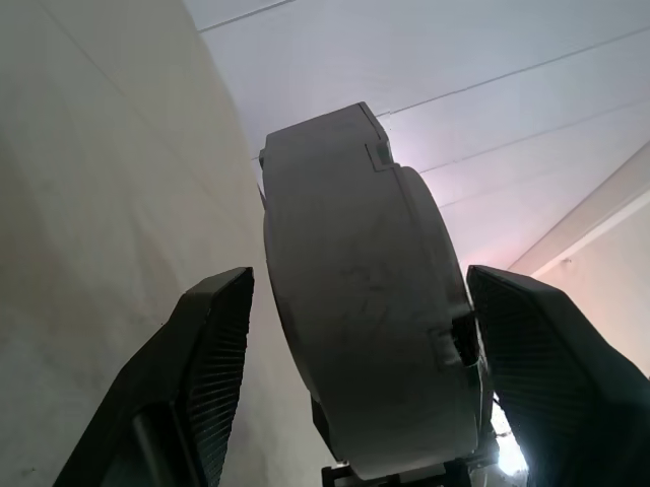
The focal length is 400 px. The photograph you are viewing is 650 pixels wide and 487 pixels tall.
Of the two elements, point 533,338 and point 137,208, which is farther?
point 137,208

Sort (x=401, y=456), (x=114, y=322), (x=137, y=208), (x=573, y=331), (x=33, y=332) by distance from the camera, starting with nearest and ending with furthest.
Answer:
1. (x=573, y=331)
2. (x=401, y=456)
3. (x=33, y=332)
4. (x=114, y=322)
5. (x=137, y=208)

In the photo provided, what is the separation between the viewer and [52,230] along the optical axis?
0.15m

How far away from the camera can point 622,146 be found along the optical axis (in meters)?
0.99

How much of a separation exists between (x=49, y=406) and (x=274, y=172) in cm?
9.6

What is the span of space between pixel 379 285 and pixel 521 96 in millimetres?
919

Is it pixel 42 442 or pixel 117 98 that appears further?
pixel 117 98

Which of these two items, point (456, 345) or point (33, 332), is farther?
point (33, 332)

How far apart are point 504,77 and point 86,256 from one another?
2.856ft

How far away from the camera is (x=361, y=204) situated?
92mm

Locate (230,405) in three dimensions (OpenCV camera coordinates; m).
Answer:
(-0.019, 0.033, 0.081)

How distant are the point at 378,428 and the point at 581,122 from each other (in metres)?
1.05

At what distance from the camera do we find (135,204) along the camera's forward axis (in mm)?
226

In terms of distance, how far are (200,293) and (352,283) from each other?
31mm

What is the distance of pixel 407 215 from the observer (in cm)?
8.8

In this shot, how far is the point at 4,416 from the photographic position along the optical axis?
10.2cm

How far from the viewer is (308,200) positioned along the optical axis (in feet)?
0.32

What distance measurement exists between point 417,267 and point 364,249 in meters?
0.01

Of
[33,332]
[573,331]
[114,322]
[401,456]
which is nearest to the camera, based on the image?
[573,331]

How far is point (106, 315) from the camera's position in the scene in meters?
0.16

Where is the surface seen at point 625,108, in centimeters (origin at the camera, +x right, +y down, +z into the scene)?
(67.7, -31.2, 89.2)

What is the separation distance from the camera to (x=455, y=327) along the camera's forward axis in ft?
0.27

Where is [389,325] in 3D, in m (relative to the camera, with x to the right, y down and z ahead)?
(0.013, 0.016, 0.082)
